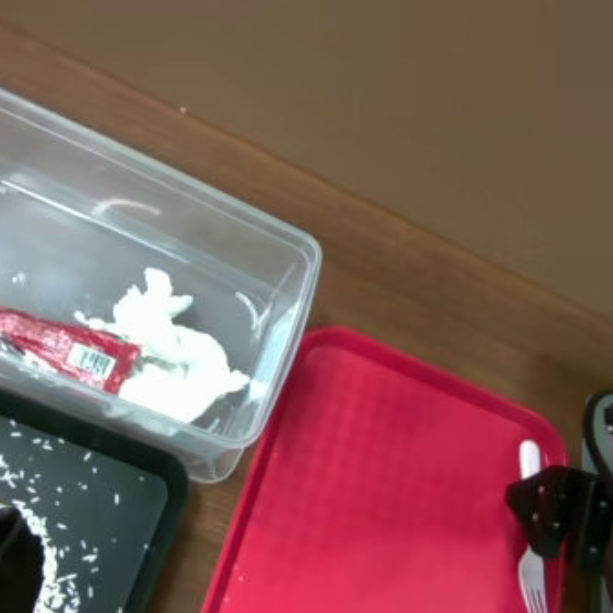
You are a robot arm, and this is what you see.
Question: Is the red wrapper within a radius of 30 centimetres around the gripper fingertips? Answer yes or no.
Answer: no

